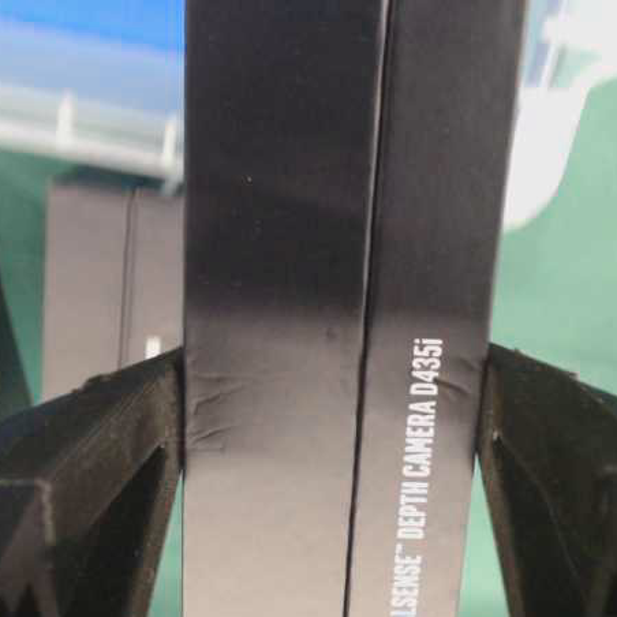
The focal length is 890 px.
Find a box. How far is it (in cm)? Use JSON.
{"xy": [283, 78], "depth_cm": 12.2}
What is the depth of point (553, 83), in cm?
25.1
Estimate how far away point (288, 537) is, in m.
0.150
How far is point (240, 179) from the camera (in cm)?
12.7
